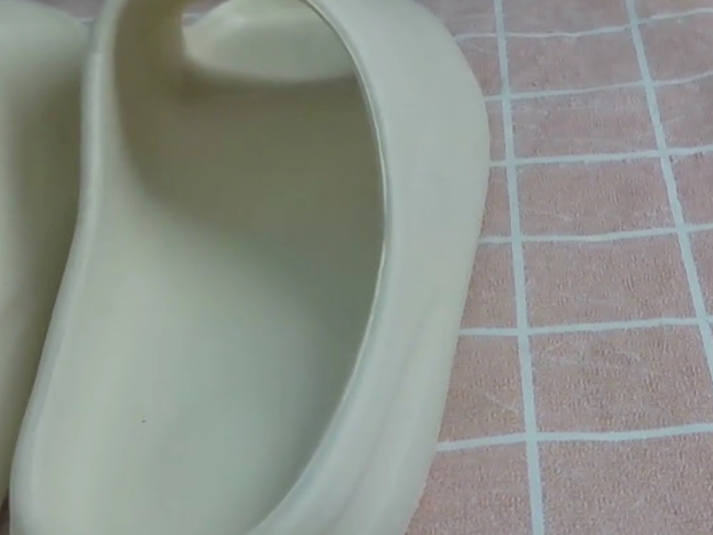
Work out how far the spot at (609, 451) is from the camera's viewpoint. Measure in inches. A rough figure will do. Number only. 11
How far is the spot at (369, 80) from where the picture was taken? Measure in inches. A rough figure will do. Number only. 11
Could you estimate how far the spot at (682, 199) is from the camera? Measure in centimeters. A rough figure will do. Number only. 36
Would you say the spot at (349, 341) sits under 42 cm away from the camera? yes
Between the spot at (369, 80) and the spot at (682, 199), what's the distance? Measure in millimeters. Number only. 132
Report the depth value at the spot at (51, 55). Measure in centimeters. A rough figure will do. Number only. 33
